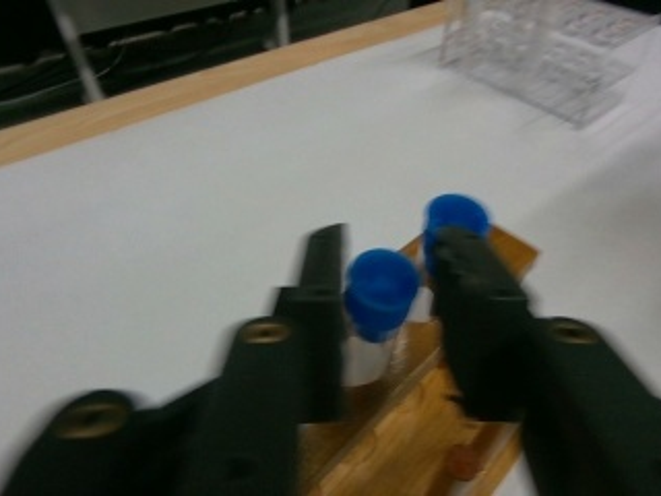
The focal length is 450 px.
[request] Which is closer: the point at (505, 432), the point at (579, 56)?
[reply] The point at (505, 432).
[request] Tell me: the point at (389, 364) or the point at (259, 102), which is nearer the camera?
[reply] The point at (389, 364).
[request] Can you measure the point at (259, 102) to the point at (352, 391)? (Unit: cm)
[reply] Roughly 34.5 cm.
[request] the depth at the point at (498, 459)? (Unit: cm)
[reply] Roughly 17.3 cm.
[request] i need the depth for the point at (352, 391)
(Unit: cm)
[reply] Roughly 10.4 cm.
